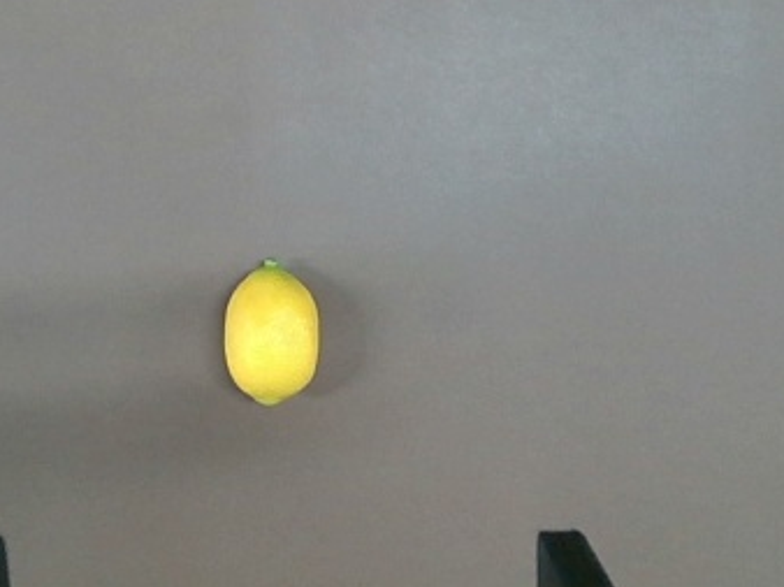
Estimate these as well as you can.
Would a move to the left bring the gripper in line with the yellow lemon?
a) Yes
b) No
a
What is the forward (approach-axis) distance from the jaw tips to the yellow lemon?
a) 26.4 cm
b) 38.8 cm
b
